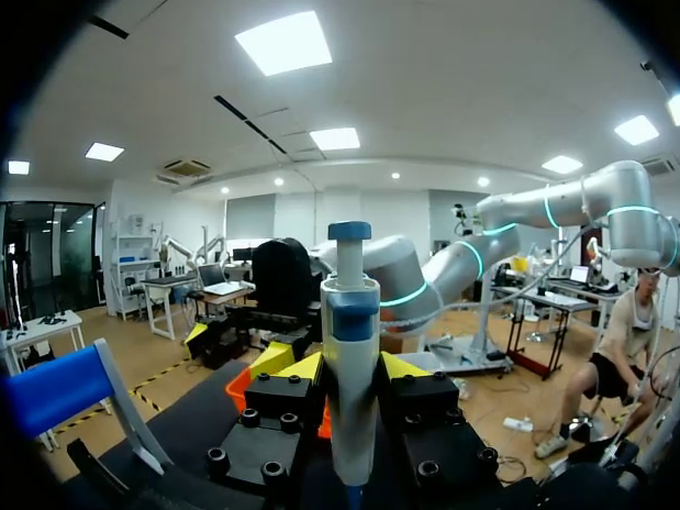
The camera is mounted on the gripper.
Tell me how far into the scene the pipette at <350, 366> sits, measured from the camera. 0.10 m
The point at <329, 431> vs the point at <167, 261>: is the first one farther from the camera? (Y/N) N
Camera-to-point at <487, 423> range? 1.01 m
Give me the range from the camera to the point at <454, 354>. 1.94 m
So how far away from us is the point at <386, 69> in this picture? 1.45 m
